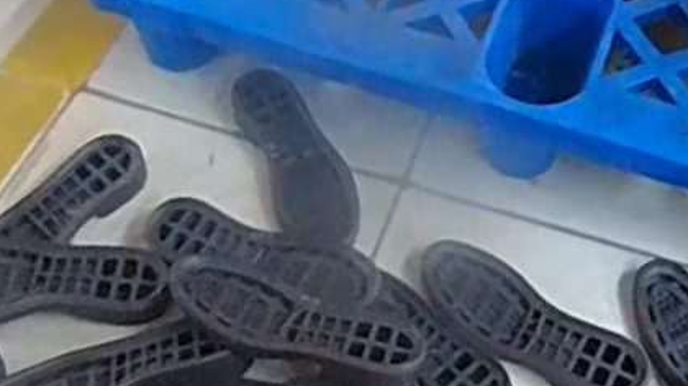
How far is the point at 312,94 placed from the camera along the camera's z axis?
111.9 cm

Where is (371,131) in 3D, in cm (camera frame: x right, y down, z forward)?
(3.2, -7.2, 112.8)

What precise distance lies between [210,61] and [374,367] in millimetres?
464

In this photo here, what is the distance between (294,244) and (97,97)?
0.321 meters

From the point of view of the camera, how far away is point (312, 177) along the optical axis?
42.10 inches

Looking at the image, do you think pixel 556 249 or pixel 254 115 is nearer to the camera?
pixel 556 249

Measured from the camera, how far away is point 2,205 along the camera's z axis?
1.061 metres

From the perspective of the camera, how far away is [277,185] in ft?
3.497

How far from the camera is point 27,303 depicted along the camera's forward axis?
3.165 ft

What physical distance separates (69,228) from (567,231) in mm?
524

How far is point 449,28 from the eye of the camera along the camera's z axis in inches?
40.10

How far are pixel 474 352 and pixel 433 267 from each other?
119 millimetres

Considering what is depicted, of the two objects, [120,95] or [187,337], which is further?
[120,95]

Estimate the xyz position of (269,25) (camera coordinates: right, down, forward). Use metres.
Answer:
(-0.079, -0.180, 1.040)

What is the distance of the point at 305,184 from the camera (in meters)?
1.063

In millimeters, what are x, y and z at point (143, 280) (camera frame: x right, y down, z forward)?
(-198, 87, 982)

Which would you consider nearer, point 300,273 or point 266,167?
point 300,273

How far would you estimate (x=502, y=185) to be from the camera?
1.084 m

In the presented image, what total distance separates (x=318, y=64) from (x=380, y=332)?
0.975 feet

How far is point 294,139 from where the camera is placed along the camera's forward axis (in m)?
1.106

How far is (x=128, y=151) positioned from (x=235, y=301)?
0.240 m
